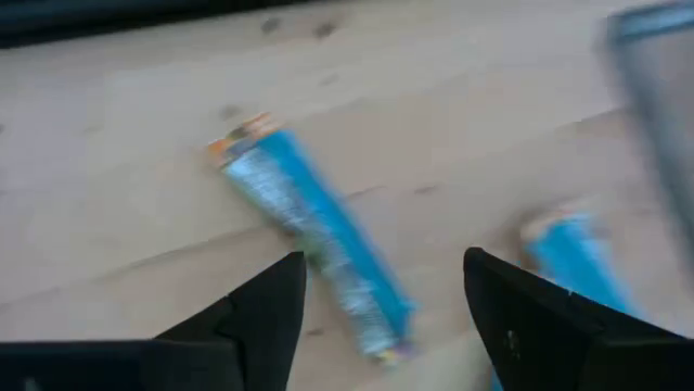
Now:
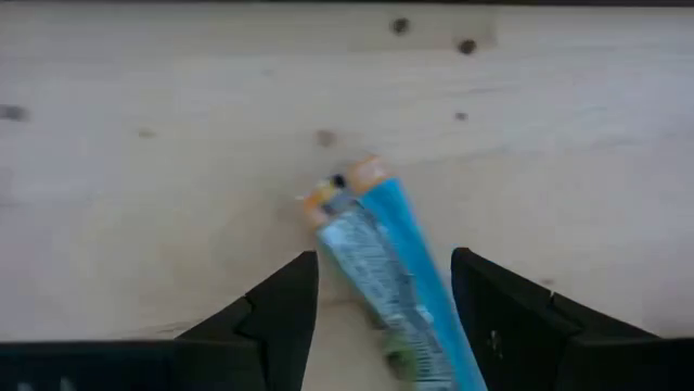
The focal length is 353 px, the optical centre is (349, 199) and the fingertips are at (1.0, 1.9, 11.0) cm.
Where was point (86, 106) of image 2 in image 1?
[44, 117]
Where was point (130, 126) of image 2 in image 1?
[78, 125]
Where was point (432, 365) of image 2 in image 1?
[335, 253]
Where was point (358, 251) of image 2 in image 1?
[256, 177]
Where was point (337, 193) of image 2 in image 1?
[239, 140]
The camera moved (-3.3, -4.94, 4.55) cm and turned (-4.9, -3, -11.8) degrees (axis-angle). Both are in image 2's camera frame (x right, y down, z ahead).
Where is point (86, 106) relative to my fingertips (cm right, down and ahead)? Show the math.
Same point in image 1: (44, 117)
Lens distortion: small
Without the rotation = (44, 117) rotated by (4.9, 3, 11.8) degrees = (92, 30)
Disparity in y = 30 - 106 = -76 px
Pixels from centre = 30 - 199 = -169 px
Depth = (focal length * move down - pixels from centre * move ahead) / disparity = (353 * (-4.94) - (-169) * 4.55) / (-76) = (-1743.82 - (-768.95)) / (-76) = -974.87 / (-76) = 12.8 cm
Right of the camera ~ -9.7 cm
Down from the camera ~ -3.4 cm
From the fingertips = (right, down, depth) - fingertips = (-9.7, -3.4, 12.8) - (1.0, 1.9, 11.0) = (-10.7, -5.3, 1.8) cm
Between the fingers? no
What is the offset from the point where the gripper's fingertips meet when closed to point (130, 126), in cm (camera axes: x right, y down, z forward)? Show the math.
Same point in image 1: (78, 125)
Lens distortion: small
Without the rotation = (78, 125) rotated by (4.9, 3, 11.8) degrees = (123, 44)
Disparity in y = 44 - 126 = -82 px
Pixels from centre = 44 - 199 = -155 px
Depth = (focal length * move down - pixels from centre * move ahead) / disparity = (353 * (-4.94) - (-155) * 4.55) / (-82) = (-1743.82 - (-705.25)) / (-82) = -1038.57 / (-82) = 12.7 cm
Right of the camera = (x - centre x) * depth / focal length = (130 - 349) * 12.7 / 353 = -7.9 cm
Down from the camera = (y - centre y) * depth / focal length = (126 - 199) * 12.7 / 353 = -2.6 cm
From the fingertips = (right, down, depth) - fingertips = (-7.9, -2.6, 12.7) - (1.0, 1.9, 11.0) = (-8.9, -4.5, 1.7) cm
Between the fingers? no
